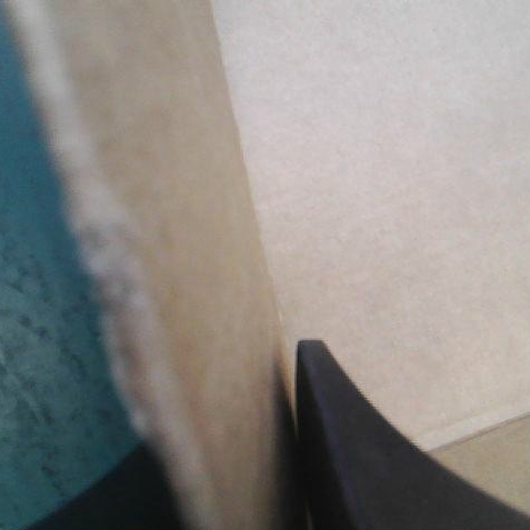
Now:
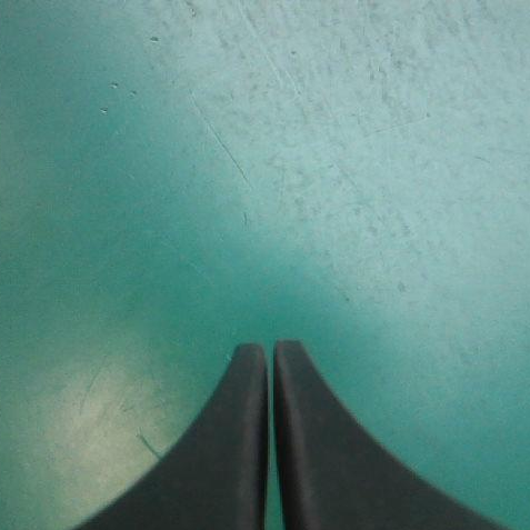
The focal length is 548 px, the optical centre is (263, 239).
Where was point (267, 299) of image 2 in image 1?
out of view
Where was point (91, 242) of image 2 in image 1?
out of view
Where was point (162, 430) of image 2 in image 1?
out of view
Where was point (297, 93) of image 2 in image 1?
out of view
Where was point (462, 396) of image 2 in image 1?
out of view
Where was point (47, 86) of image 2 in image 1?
out of view
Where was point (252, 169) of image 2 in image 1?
out of view
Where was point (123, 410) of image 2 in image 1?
out of view
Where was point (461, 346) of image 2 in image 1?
out of view
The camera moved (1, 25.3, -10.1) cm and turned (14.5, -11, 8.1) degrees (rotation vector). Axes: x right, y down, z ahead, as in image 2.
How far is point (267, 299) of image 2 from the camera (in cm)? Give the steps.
Match in image 1: out of view, so can't triangulate
Estimated depth ≈ 26.2 cm
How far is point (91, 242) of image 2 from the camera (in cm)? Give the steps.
Match in image 1: out of view, so can't triangulate
Estimated depth ≈ 27.0 cm
